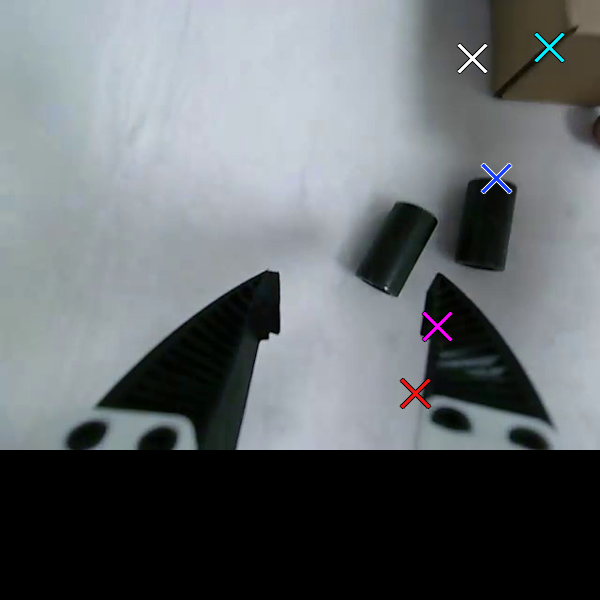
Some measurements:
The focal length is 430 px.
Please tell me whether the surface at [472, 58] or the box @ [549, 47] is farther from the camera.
surface at [472, 58]

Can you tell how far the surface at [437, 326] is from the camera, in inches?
3.9

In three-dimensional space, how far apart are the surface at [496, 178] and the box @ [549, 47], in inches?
1.9

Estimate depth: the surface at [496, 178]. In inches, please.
6.7

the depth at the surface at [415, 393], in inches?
6.3

